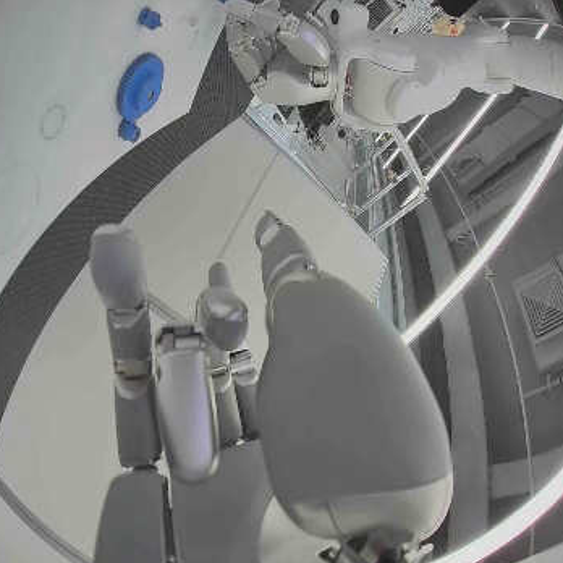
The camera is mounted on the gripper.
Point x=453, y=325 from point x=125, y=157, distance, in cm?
271.1
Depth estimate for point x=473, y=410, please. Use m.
1.392
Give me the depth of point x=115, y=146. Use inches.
6.1
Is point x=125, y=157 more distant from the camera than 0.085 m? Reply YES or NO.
YES
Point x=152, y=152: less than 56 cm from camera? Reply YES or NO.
YES
